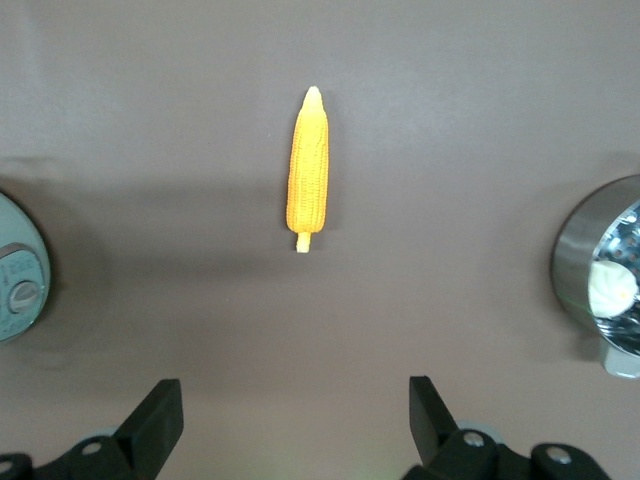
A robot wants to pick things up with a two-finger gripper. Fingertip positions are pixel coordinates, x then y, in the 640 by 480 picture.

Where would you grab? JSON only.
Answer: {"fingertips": [[282, 169], [335, 174]]}

